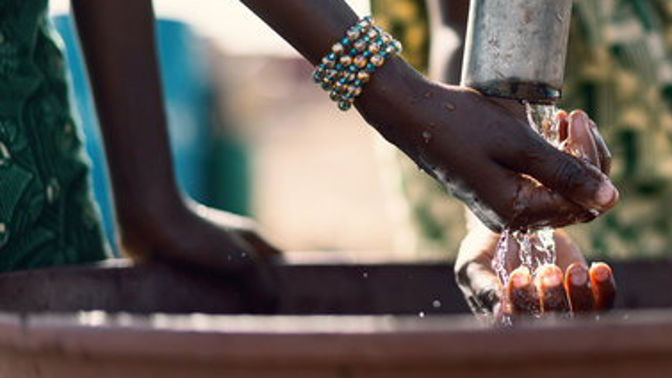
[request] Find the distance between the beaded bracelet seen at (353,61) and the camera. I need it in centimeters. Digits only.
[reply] 129.6
